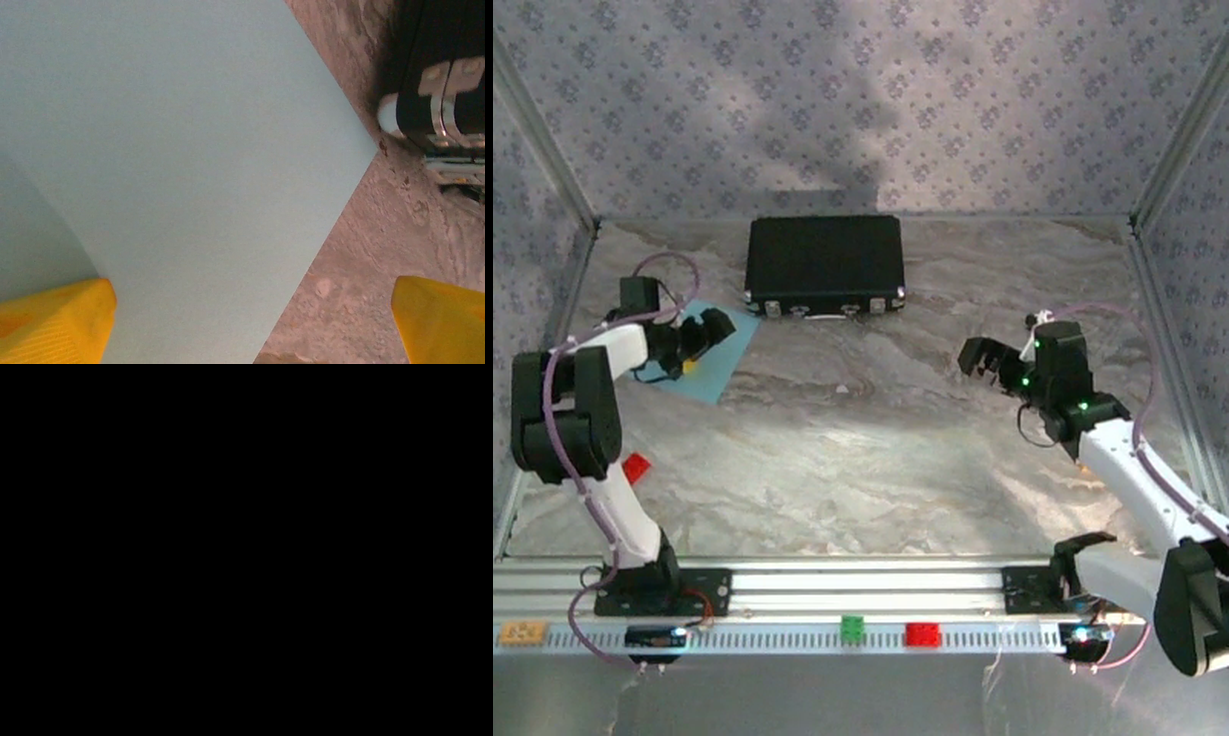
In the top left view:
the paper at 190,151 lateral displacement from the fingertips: 0.021 metres left.
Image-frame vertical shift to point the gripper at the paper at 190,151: Up.
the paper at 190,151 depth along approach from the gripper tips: 0.030 metres.
